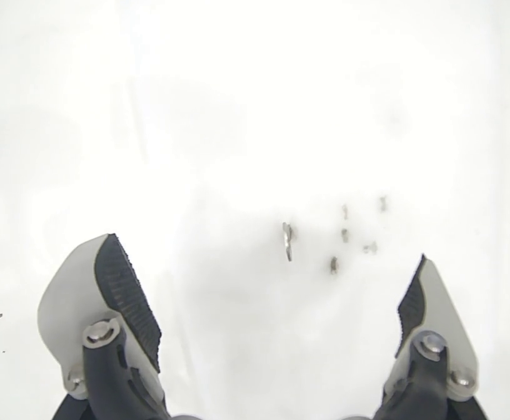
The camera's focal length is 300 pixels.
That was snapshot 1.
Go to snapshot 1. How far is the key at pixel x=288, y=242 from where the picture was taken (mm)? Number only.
169
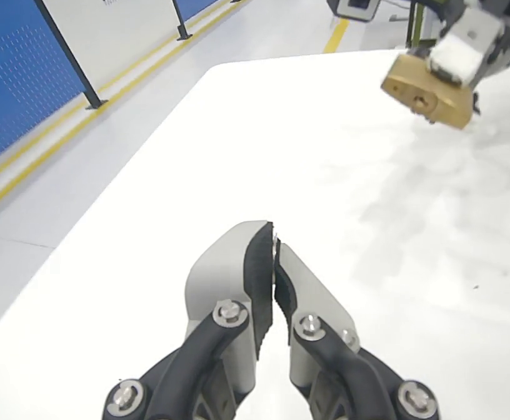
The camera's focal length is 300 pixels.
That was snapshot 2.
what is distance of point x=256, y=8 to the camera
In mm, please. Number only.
3511
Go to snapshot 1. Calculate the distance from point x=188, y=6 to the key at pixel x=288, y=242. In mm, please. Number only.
129
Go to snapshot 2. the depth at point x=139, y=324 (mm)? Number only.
266
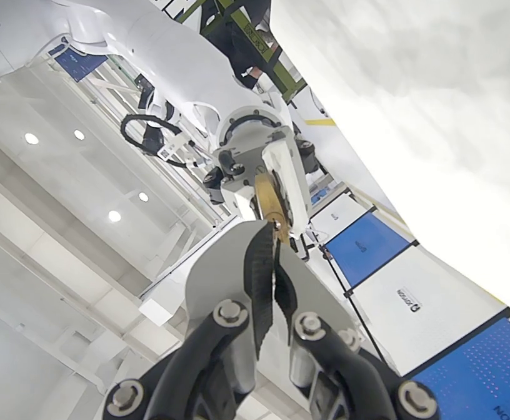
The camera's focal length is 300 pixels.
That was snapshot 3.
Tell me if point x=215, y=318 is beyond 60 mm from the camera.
yes
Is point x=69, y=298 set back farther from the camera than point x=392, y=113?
yes
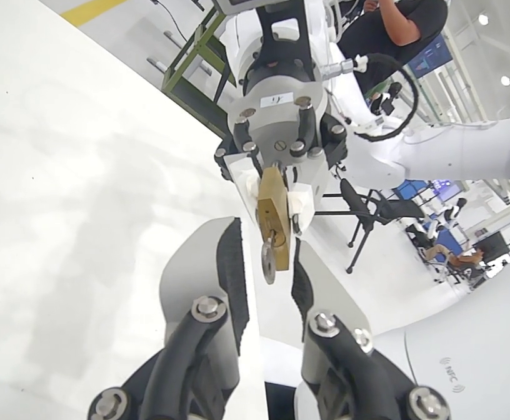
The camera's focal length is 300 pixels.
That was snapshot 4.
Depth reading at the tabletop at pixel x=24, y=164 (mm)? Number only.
303
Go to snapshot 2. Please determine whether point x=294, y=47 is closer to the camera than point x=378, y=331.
no
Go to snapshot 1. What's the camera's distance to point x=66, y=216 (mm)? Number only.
160
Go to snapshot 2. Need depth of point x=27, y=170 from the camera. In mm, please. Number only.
1829
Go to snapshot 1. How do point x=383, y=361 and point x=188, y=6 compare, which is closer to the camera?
point x=188, y=6
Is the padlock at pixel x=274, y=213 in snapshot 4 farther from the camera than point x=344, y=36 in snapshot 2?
no
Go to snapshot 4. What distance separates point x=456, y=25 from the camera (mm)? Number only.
4689
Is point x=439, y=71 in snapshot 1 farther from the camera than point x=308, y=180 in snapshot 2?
no
